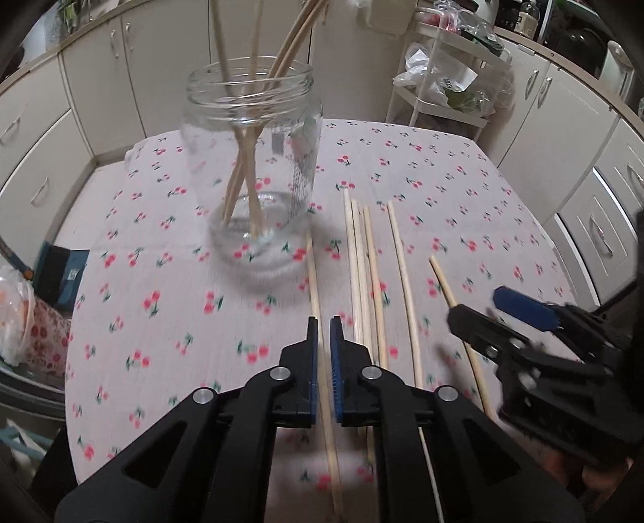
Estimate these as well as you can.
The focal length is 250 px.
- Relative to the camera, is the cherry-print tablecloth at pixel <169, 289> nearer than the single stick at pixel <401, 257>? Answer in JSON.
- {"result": true}
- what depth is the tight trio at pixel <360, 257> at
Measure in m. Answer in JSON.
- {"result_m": 0.189}
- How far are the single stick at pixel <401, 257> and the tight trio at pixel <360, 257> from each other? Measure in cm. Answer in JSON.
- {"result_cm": 3.5}
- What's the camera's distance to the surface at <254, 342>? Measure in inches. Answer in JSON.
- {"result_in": 5.8}
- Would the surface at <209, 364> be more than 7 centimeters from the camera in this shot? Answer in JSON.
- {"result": true}
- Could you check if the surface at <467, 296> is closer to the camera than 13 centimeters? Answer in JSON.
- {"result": false}
